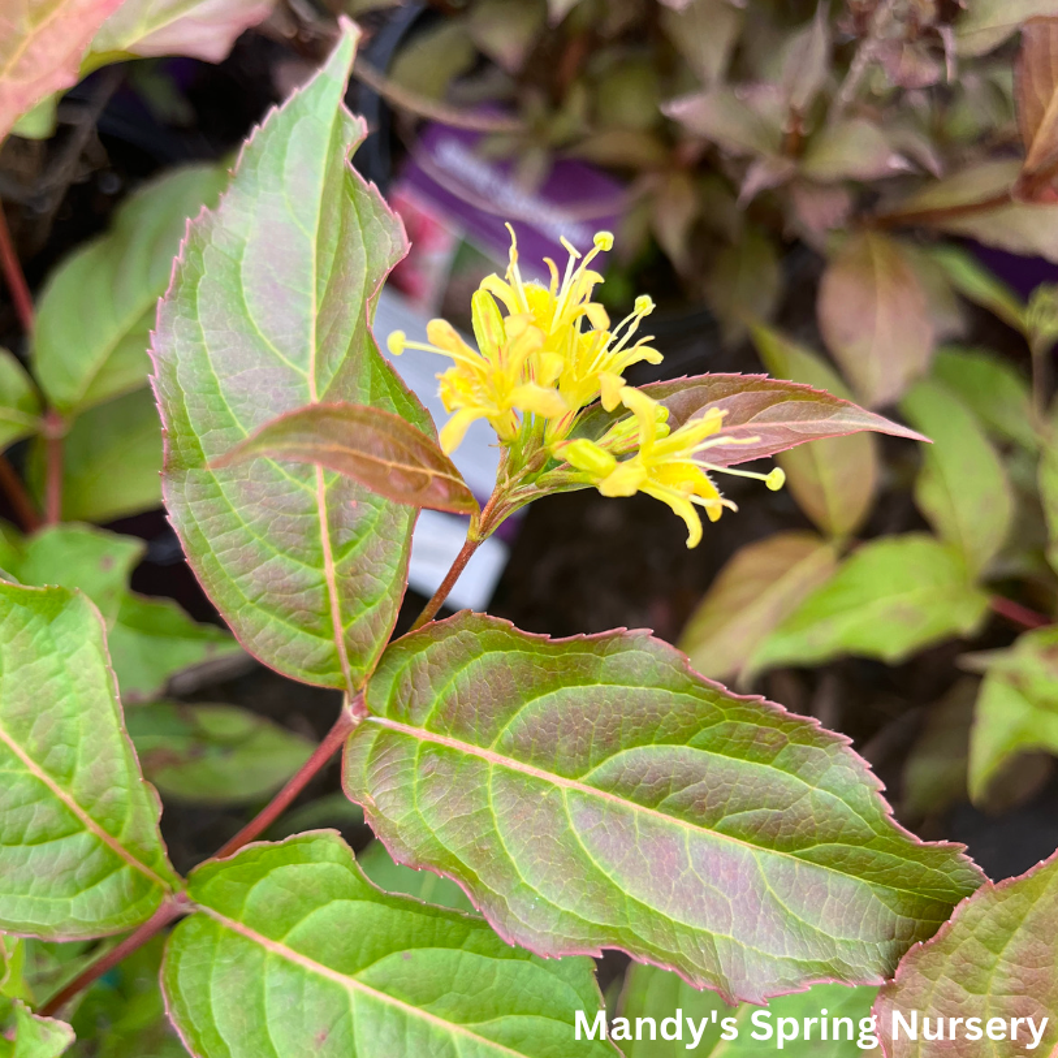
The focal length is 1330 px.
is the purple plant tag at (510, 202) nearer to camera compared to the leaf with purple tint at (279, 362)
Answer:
nope
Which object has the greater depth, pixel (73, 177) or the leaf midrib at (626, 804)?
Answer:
pixel (73, 177)
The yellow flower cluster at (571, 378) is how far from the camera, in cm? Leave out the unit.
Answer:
15.6
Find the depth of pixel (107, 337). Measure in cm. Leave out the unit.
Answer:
26.4
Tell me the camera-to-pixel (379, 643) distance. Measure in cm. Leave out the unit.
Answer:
16.9
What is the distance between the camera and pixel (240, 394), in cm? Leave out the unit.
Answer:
16.9
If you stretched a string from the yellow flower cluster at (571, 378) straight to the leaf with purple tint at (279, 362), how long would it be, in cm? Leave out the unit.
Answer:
3.9
